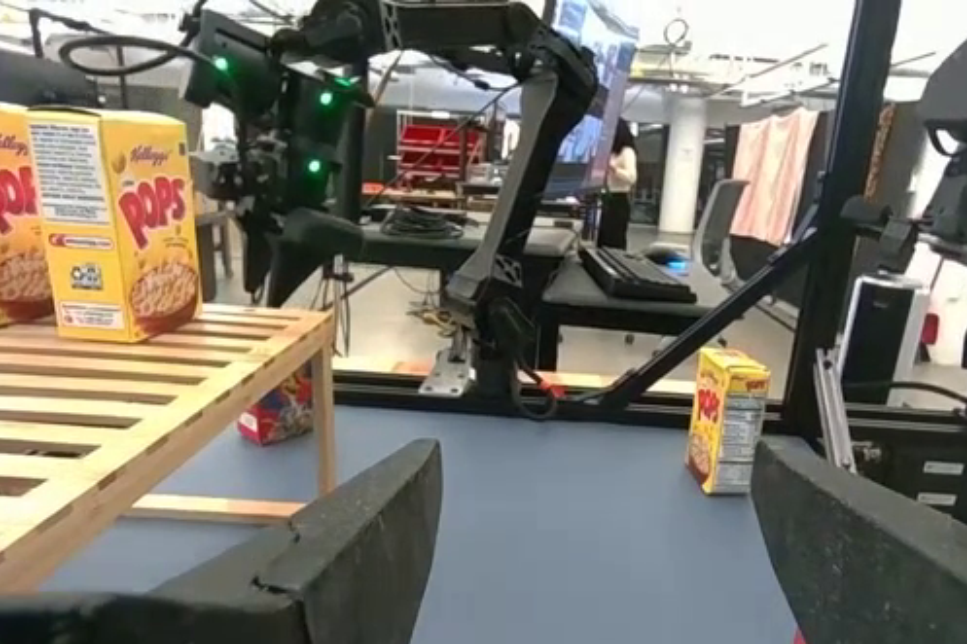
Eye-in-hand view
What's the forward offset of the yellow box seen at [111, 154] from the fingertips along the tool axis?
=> 24.0 cm more.
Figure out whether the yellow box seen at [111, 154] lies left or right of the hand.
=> For the yellow box seen at [111, 154], it's left.
